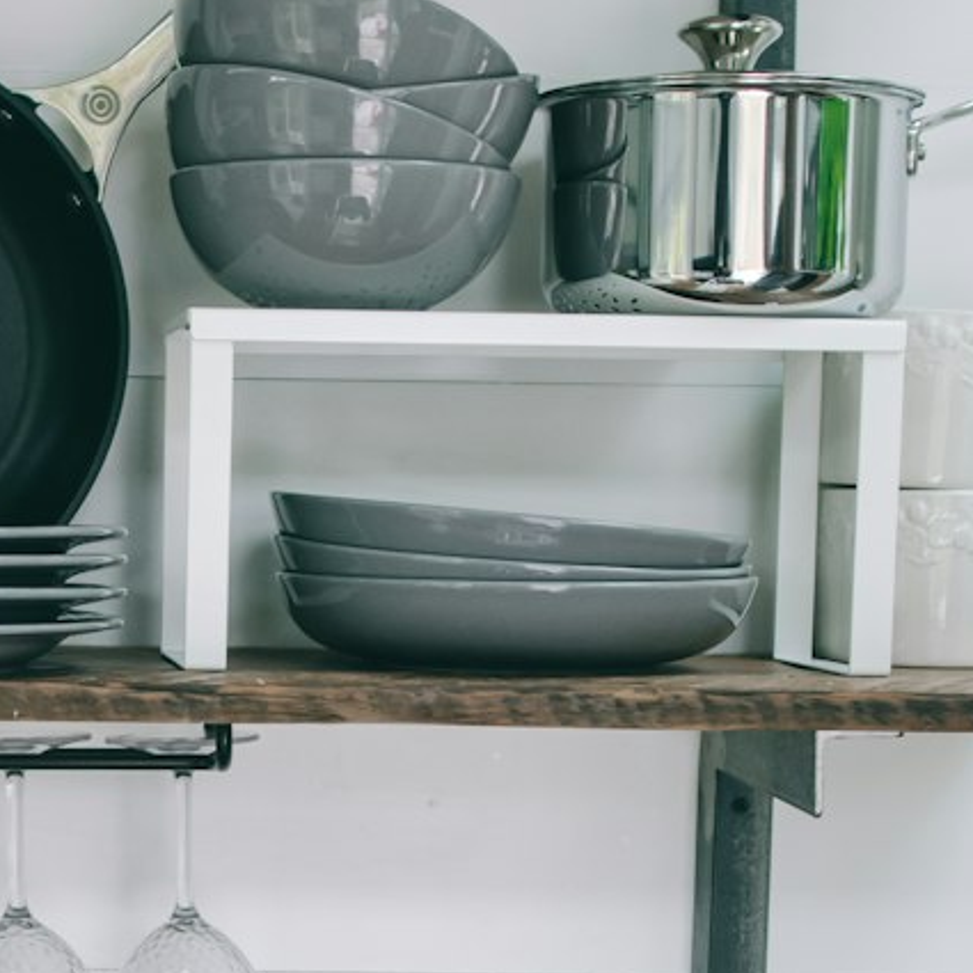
With the spot at pixel 578,568 set to zero depth, the spot at pixel 900,774 sits at 0.27 m.
The vector from the spot at pixel 472,621 to the gray shallow bowl at 497,534 has a length of 0.04 m.
In this image, the depth of the gray shallow bowl at 497,534 is roughly 1.49 m.
A straight line from the spot at pixel 269,246 to the spot at pixel 900,774 would be 0.44 m long.
